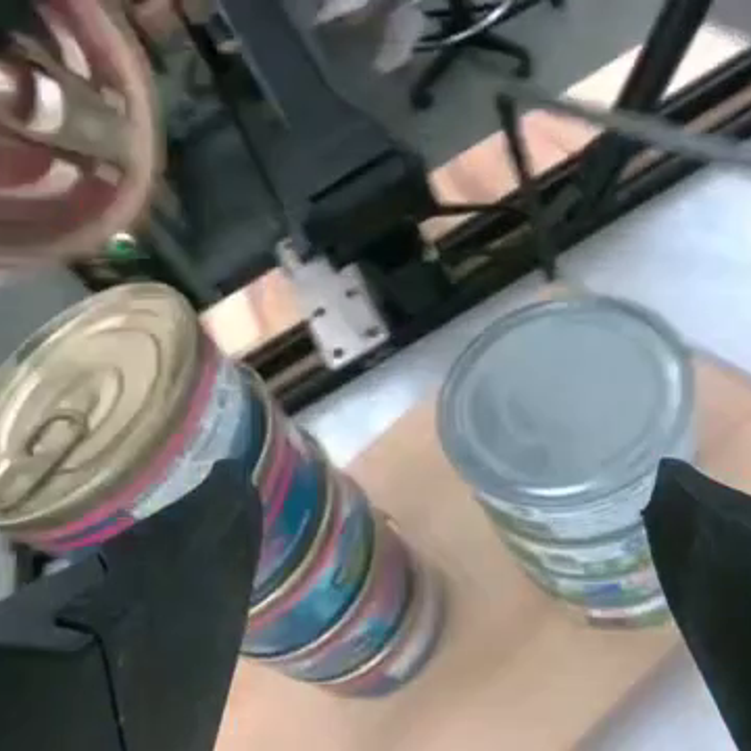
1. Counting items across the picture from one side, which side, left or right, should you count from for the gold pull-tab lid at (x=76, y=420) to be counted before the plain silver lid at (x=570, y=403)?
left
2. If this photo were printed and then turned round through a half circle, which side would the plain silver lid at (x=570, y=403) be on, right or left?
left
